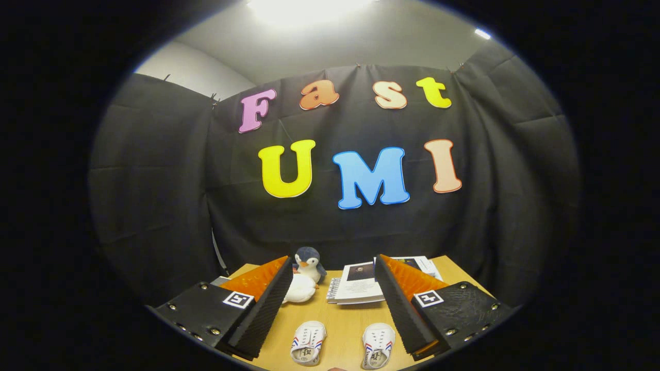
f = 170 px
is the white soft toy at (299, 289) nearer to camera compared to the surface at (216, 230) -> Yes
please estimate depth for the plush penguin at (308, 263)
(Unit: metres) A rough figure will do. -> 0.61
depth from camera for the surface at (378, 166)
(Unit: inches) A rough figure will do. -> 31
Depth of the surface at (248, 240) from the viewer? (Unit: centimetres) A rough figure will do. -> 94
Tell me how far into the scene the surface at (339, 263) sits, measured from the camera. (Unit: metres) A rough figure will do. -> 0.83
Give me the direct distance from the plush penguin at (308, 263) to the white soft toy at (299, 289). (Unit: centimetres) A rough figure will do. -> 14
